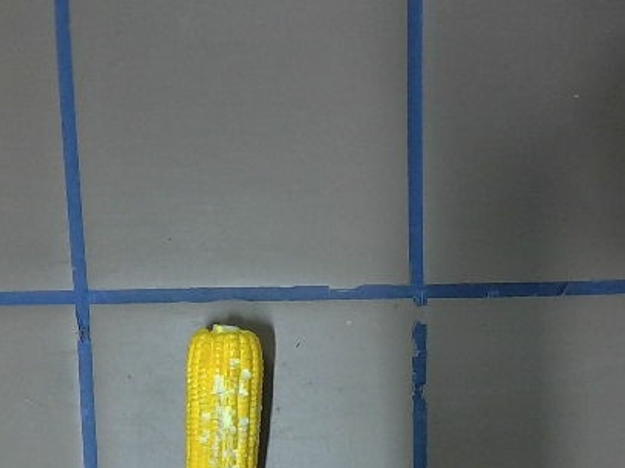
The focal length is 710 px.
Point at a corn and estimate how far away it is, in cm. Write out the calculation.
Location: (226, 354)
Edges: (187, 455), (256, 455)
Span in the image = 256 − 187 = 69 px
Physical span ≈ 4.6 cm
Depth = focal length × physical span / span in the image = 710 × 4.6 / 69 = 47.3 cm
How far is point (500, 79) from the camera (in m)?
0.487
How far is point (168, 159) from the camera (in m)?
0.497
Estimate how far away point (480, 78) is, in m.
0.487
